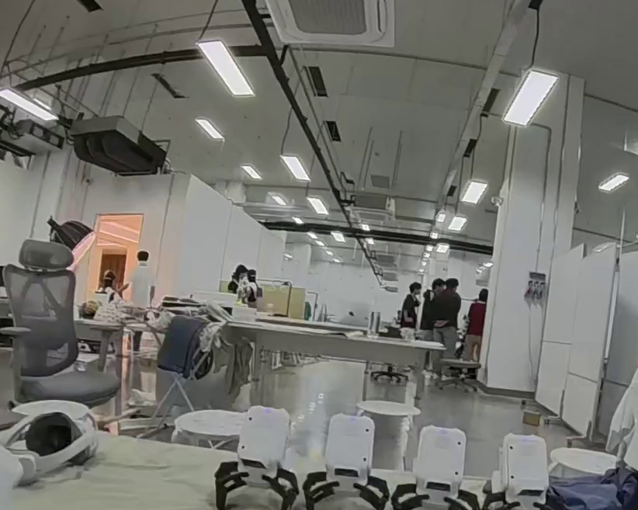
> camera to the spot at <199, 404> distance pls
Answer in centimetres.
approximately 274.4 cm
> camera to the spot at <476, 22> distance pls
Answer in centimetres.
approximately 537.8 cm
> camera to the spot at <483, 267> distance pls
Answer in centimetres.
approximately 718.7 cm
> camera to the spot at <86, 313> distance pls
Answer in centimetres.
approximately 279.8 cm
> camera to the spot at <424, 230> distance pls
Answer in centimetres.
approximately 803.0 cm
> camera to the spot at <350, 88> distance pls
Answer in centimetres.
approximately 728.7 cm
